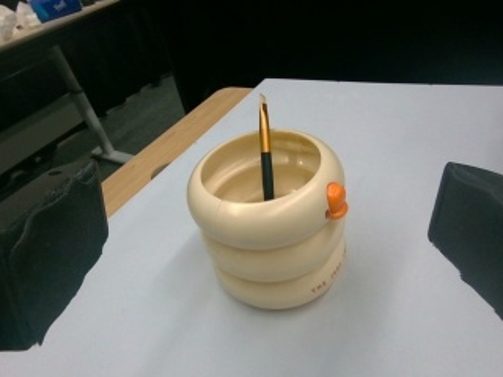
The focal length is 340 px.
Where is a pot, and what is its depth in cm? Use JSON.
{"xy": [272, 236], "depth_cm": 19.3}
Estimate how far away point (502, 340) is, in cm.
20.3
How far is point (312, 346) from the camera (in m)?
0.223
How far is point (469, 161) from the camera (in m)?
0.329
